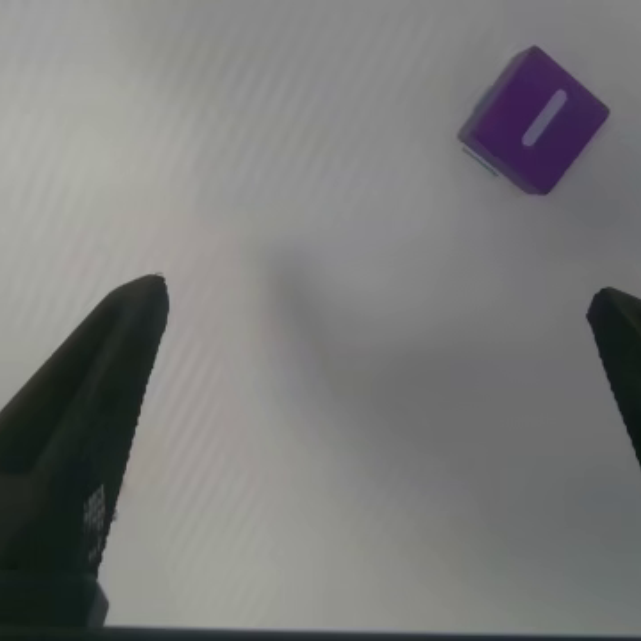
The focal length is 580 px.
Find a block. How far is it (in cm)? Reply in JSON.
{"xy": [536, 121], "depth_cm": 15.7}
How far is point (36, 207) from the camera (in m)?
0.168
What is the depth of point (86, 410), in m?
0.091
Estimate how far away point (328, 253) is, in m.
0.177
